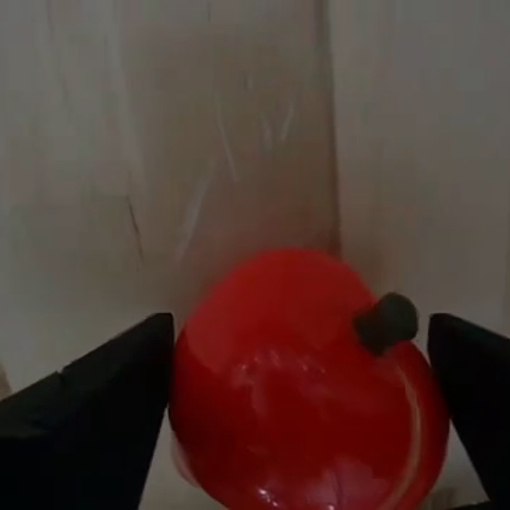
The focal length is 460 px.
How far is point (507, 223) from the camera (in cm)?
12.2
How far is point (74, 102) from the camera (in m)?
0.10
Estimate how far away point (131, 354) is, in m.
0.08
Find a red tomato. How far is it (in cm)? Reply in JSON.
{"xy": [303, 383], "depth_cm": 8.1}
